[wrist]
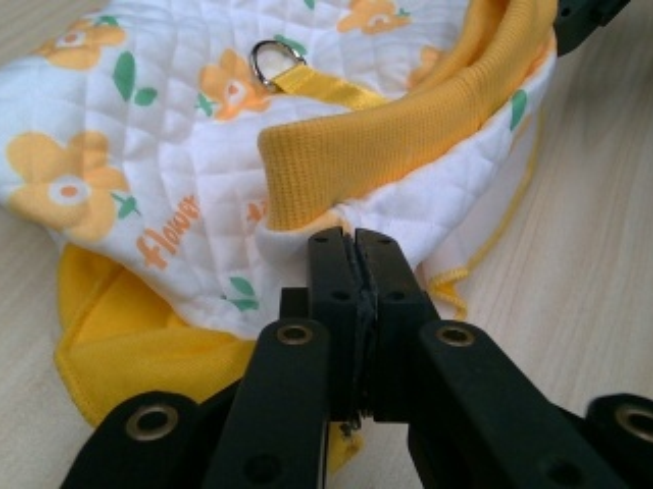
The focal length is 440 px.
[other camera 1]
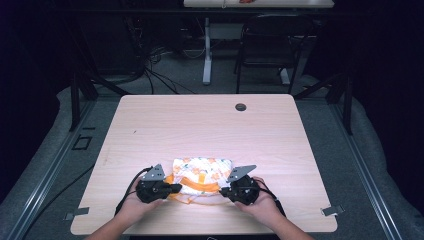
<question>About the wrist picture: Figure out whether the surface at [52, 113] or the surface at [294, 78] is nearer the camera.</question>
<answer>surface at [52, 113]</answer>
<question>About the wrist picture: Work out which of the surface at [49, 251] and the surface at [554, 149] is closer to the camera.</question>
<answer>surface at [49, 251]</answer>
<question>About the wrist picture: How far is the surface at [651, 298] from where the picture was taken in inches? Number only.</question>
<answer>6.5</answer>
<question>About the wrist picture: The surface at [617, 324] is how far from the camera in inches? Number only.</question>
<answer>6.2</answer>
